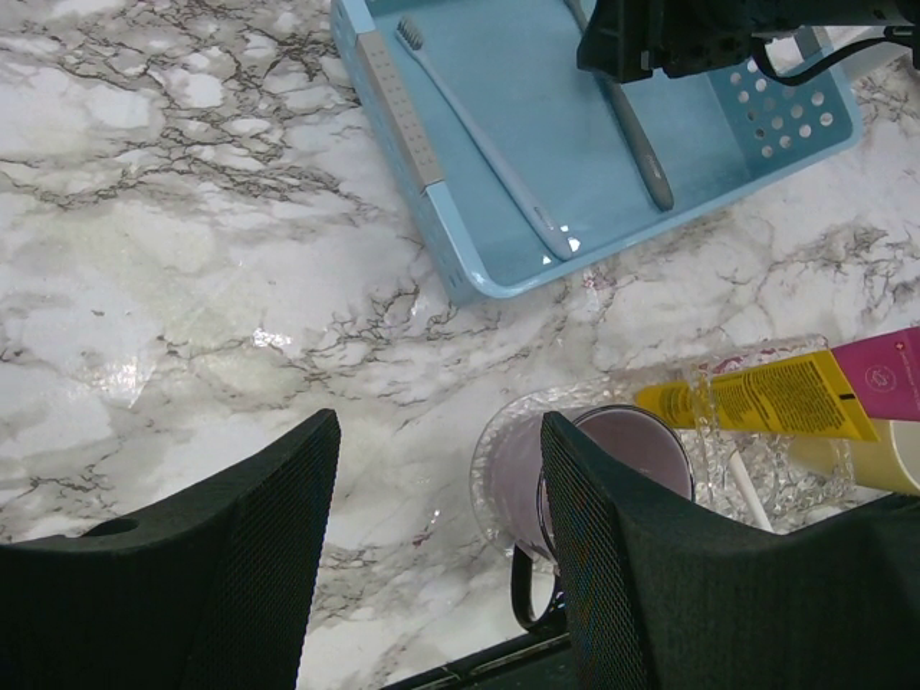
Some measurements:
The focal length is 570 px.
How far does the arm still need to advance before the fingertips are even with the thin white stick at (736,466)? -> 0.074 meters.
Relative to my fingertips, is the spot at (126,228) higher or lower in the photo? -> Higher.
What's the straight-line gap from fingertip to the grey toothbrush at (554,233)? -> 0.254 meters.
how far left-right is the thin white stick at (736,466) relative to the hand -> Right by 0.163 meters.
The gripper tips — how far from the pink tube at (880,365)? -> 0.243 meters.
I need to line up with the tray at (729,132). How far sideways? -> Right by 0.212 meters.
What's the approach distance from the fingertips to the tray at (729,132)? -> 0.326 meters.
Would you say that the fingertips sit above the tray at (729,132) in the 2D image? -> No.
